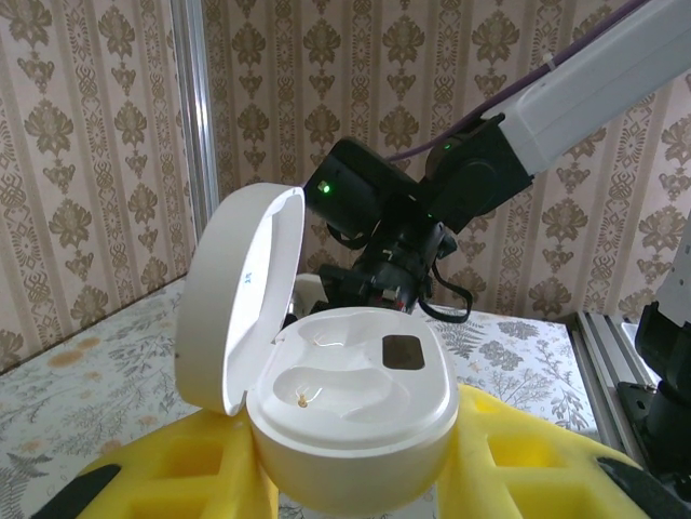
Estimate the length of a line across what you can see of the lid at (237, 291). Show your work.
True size ≈ 4.1 cm
Opposite edges: (209, 407), (265, 183)
Size in pixels = √((265 − 209)² + (407 − 183)²) = 231 px
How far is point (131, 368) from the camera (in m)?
0.55
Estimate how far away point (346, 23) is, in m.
0.69
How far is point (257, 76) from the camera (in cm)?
77.0
